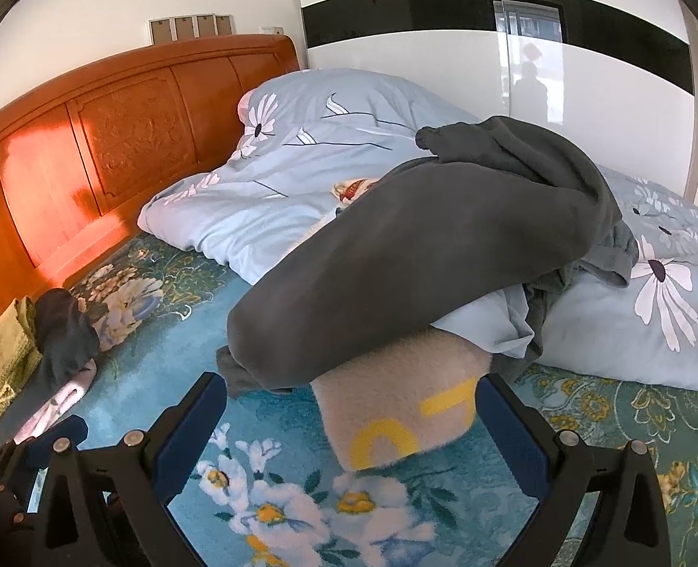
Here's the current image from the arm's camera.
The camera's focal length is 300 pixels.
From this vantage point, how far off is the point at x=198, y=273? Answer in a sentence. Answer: In camera coordinates, the point at x=198, y=273 has a depth of 51.7 centimetres.
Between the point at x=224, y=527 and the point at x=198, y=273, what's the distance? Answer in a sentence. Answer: The Euclidean distance from the point at x=224, y=527 to the point at x=198, y=273 measures 45.1 centimetres.
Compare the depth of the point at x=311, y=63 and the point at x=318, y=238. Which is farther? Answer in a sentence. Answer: Comparing the point at x=318, y=238 and the point at x=311, y=63, the more distant object is the point at x=311, y=63.
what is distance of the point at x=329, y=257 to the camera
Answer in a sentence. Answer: Measured from the camera, the point at x=329, y=257 is 29.2 centimetres away.
